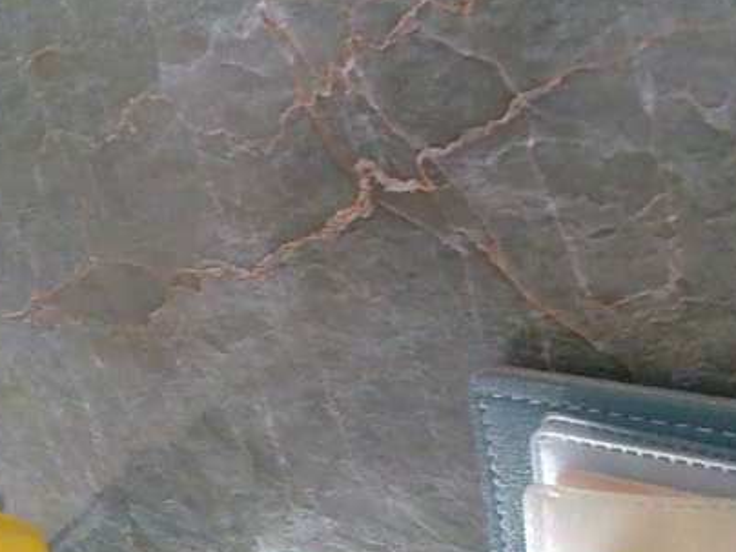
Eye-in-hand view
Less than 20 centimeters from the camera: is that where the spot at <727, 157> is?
Yes.

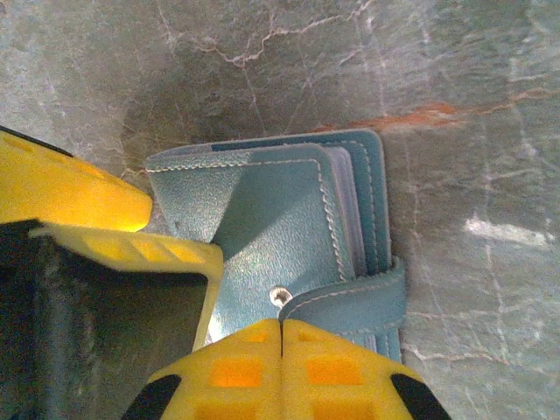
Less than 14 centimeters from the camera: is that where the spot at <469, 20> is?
Yes.

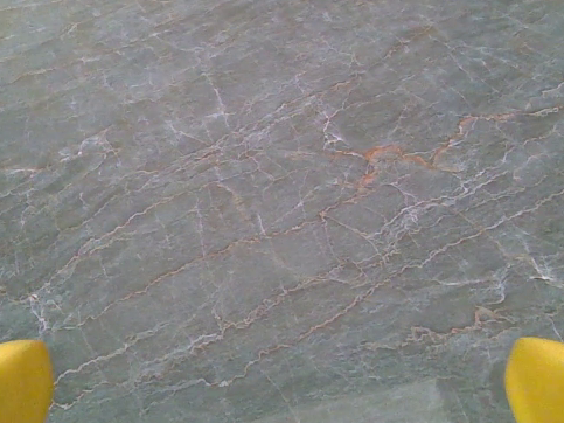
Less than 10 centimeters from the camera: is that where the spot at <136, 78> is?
No.

